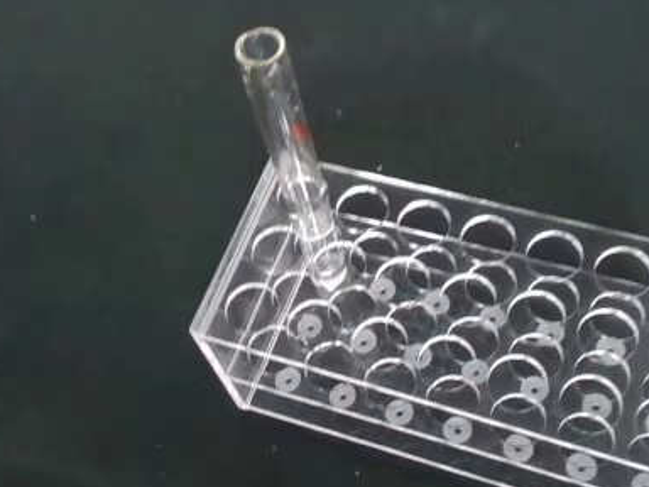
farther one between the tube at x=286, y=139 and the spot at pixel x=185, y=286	The spot at pixel x=185, y=286
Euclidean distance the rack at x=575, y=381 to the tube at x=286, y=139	152 millimeters
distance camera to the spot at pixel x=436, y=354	416 millimeters
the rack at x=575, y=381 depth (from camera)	401 millimeters
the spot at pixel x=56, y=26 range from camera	546 millimeters
